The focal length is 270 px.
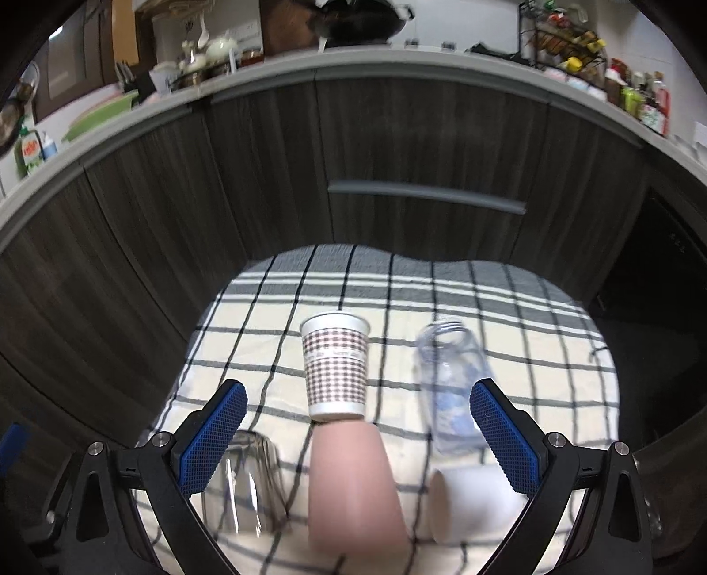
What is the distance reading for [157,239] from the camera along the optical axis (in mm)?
582

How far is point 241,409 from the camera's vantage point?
0.100 meters

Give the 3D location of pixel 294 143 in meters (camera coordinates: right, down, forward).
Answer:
(-0.180, -0.457, 0.665)

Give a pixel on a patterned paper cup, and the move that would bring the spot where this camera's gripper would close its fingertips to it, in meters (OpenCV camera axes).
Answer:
(336, 367), offset (-0.019, 0.020, 0.104)

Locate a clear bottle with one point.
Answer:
(446, 381)

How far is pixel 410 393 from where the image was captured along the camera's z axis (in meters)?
0.270

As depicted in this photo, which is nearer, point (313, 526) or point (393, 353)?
point (313, 526)

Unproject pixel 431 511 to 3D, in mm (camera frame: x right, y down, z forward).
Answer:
(64, 177, 175)

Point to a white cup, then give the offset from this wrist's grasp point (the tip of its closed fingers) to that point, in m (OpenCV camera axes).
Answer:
(477, 504), offset (0.084, 0.105, 0.008)

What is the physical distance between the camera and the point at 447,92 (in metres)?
0.479

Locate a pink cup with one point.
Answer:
(349,487)

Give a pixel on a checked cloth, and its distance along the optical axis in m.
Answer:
[530, 319], 0.319 m

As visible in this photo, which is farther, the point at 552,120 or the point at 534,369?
the point at 552,120

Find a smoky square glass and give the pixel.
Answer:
(248,482)

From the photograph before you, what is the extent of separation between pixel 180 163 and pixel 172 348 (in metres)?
0.558

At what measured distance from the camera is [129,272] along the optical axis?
1.645 feet

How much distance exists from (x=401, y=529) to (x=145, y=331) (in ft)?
2.475

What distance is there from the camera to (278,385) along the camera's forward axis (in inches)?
11.10

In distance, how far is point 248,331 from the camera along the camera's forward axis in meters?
0.334

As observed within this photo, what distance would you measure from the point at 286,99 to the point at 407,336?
683mm

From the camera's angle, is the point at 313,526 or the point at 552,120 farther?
the point at 552,120

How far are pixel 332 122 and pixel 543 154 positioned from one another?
1.874 feet

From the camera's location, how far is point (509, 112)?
466 mm
